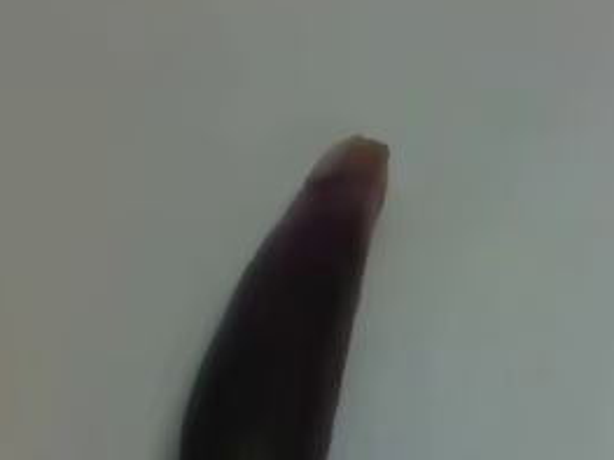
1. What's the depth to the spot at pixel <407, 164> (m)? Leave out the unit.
0.508
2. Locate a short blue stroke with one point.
No short blue stroke in view.
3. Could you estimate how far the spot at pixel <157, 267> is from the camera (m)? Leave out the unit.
0.490
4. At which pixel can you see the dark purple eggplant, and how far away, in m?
<276, 363>, 0.415 metres
